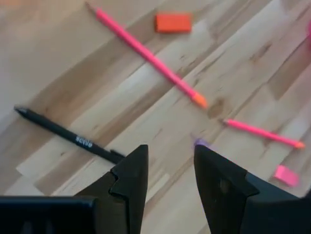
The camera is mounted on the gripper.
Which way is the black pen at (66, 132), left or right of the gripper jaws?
left
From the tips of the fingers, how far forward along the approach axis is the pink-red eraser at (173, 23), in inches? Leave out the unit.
7.2
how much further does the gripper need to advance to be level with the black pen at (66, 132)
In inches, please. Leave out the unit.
4.0
